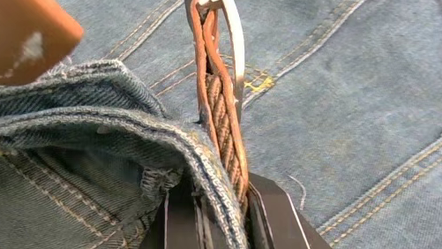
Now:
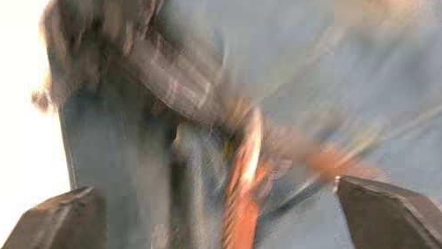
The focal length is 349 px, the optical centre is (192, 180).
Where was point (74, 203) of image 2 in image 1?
on the gripper
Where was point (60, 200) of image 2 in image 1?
on the gripper
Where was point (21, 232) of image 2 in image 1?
on the gripper
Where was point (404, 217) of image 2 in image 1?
on the gripper
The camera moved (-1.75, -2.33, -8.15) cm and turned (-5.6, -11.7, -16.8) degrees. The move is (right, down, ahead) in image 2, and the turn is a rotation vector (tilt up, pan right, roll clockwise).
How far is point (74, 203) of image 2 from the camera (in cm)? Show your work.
Same point in image 1: it moves with the camera, so can't triangulate
Estimated depth ≈ 7.8 cm
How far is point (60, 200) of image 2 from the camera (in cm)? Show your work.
Same point in image 1: it moves with the camera, so can't triangulate
Estimated depth ≈ 8.0 cm
